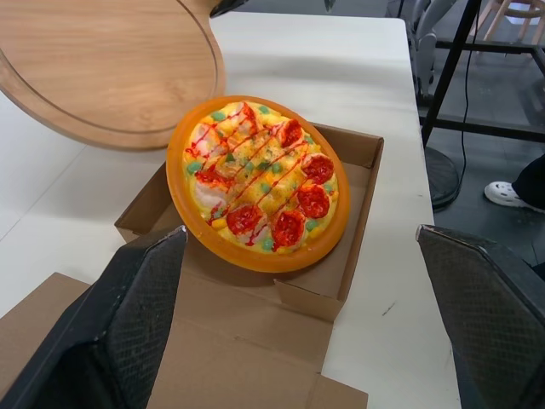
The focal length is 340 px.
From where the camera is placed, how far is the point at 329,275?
271mm

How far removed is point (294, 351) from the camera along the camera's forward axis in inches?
9.06

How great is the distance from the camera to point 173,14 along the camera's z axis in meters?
0.34

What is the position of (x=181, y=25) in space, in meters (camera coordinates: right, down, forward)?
(-0.094, -0.180, 0.339)

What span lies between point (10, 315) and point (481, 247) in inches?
12.17

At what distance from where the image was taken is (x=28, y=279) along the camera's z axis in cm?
27.8

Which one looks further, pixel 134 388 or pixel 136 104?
pixel 136 104

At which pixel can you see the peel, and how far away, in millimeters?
(111, 68), 284 millimeters

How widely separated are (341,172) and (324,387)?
17.8 cm

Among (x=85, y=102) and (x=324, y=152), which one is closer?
(x=85, y=102)

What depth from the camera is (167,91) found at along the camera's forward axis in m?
0.31

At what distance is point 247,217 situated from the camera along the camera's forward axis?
26.1 centimetres

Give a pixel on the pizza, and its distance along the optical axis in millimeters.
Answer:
(259, 180), 274 millimeters

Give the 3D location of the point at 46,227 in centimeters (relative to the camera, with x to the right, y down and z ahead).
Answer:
(-21.8, 2.4, 31.8)

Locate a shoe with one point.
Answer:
(511,191)

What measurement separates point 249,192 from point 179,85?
0.444 ft

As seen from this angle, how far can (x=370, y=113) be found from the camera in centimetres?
43.3

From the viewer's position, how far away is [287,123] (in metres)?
0.30

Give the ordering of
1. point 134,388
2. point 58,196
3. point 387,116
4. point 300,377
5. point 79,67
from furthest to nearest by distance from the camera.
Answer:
1. point 387,116
2. point 58,196
3. point 79,67
4. point 300,377
5. point 134,388

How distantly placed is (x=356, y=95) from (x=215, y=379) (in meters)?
0.39
